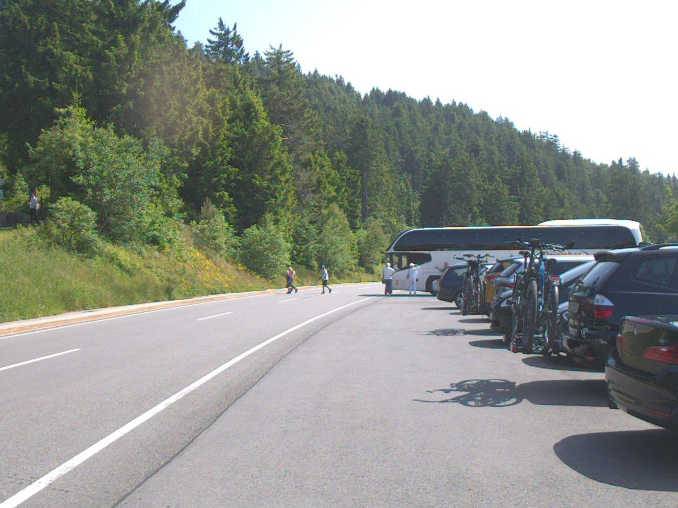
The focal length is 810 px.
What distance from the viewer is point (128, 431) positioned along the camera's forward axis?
24.0 ft

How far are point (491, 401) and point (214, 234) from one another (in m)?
48.0

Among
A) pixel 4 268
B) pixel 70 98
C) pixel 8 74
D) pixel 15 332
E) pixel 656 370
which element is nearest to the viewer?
pixel 656 370

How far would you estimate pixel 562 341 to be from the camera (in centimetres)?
905

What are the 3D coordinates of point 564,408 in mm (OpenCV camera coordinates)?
(2269, 1485, 8293)

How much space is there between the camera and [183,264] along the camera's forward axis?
47766 millimetres

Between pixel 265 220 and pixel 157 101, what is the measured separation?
1849 cm

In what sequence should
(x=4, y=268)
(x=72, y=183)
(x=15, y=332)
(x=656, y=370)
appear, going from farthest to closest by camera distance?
(x=72, y=183), (x=4, y=268), (x=15, y=332), (x=656, y=370)

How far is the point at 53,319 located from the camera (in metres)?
24.1

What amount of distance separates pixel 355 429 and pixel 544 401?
7.84 feet

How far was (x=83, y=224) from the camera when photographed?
3496 centimetres

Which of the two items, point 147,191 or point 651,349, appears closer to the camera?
point 651,349

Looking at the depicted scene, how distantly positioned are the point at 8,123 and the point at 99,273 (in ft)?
74.2

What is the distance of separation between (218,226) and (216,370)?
4431 centimetres

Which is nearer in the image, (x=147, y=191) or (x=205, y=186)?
(x=147, y=191)

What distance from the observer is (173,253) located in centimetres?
4742

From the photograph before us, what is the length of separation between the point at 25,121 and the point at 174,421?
4963 centimetres

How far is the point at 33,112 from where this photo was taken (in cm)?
5394

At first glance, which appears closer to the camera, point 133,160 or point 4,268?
point 4,268

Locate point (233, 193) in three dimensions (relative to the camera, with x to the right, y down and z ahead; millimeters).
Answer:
(-9001, -4897, 69312)

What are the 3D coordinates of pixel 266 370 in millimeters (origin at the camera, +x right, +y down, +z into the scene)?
(-1019, 1556, 11343)

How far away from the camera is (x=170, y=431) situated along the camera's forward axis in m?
7.38

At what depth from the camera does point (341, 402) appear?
8589mm
